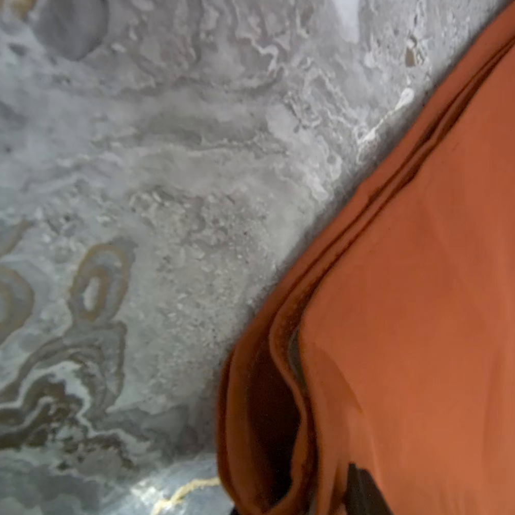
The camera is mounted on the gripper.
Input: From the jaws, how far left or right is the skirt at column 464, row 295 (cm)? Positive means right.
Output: 7
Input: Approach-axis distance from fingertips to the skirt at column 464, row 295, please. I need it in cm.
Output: 7
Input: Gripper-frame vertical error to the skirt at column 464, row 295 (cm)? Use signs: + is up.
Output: 2
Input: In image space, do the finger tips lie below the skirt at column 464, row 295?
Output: yes
